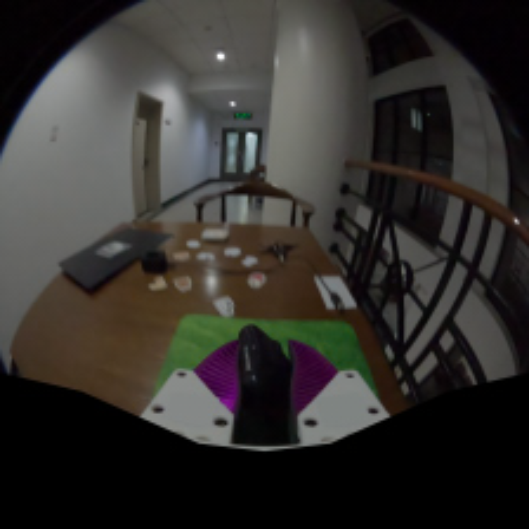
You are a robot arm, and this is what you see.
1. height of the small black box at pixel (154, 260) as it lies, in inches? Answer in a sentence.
The small black box at pixel (154, 260) stands 1.2 inches high.
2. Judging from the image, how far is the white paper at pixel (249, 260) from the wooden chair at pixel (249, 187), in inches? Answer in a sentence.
Measured in 3D, the distance from the white paper at pixel (249, 260) to the wooden chair at pixel (249, 187) is 36.2 inches.
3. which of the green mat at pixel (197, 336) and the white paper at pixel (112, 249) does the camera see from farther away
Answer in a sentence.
Looking at the green mat at pixel (197, 336) and the white paper at pixel (112, 249), the one further back is the white paper.
